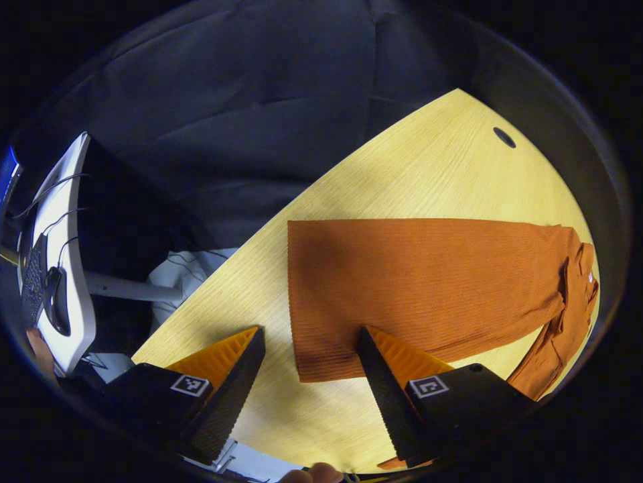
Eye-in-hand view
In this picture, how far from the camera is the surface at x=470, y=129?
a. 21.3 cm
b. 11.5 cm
a. 21.3 cm
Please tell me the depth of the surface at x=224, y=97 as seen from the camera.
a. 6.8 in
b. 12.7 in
b. 12.7 in
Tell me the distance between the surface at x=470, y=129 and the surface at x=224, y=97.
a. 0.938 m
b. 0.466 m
b. 0.466 m
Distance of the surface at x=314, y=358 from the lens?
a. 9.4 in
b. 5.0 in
b. 5.0 in
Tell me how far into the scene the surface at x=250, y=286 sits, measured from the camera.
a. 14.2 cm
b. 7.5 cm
a. 14.2 cm
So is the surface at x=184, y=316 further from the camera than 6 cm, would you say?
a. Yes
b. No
a. Yes
